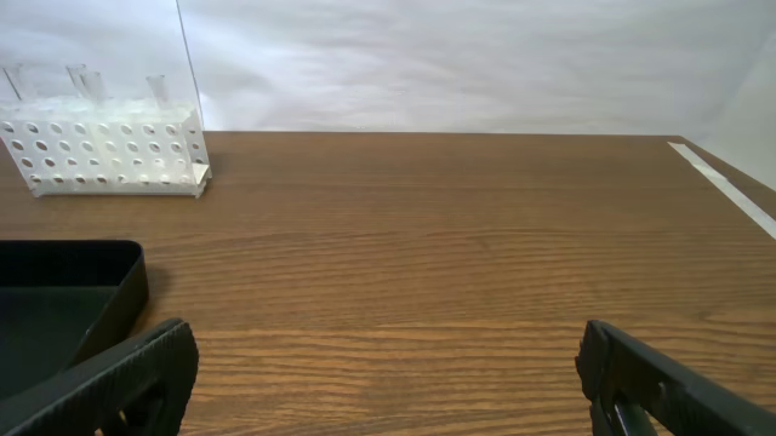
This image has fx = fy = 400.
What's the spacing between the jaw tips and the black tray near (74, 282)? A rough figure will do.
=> 348 mm in a straight line.
